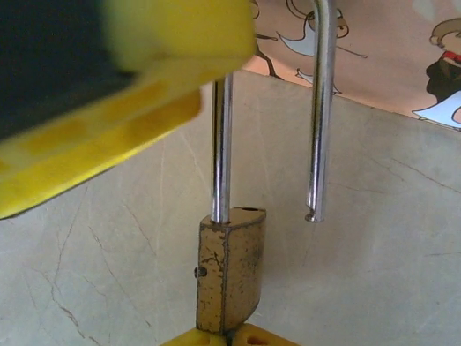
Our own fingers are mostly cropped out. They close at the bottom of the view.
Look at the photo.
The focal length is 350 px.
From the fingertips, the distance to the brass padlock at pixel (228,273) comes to 2.5 centimeters.
